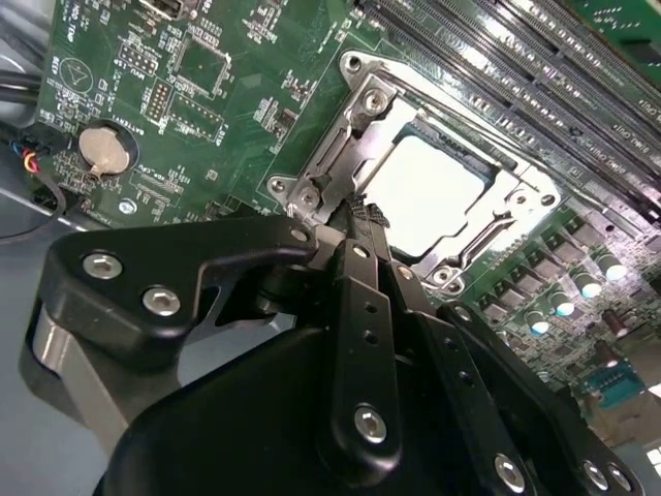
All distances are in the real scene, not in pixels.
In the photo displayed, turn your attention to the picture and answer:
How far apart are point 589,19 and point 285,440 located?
14.1 cm

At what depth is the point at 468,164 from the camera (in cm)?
15.3

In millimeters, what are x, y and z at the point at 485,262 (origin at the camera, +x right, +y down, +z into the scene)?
(71, 8, 184)

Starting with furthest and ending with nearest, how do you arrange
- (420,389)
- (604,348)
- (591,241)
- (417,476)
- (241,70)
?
(604,348) → (591,241) → (241,70) → (420,389) → (417,476)

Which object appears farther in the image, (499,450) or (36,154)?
(36,154)

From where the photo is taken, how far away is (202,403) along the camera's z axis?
61 millimetres

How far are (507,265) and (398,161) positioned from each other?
0.07 m

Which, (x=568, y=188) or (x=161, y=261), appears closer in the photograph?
(x=161, y=261)

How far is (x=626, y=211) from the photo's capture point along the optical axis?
0.16 metres

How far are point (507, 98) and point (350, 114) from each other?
0.06 meters

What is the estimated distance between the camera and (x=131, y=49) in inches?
5.67

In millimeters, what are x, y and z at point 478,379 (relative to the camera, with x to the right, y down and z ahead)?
(31, 28, 85)

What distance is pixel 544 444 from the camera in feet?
0.28

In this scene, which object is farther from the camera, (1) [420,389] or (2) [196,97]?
(2) [196,97]

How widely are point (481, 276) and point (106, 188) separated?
17.2cm

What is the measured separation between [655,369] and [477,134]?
13.8 centimetres

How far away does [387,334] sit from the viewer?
86 mm

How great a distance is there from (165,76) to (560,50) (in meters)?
0.14

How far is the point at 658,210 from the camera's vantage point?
15.4cm

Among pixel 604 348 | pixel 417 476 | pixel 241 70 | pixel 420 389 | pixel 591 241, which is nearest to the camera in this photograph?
pixel 417 476

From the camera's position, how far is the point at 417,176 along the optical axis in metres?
0.15

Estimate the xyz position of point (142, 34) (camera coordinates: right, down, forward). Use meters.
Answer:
(-0.065, -0.073, 0.141)

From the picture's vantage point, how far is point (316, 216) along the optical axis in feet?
0.56
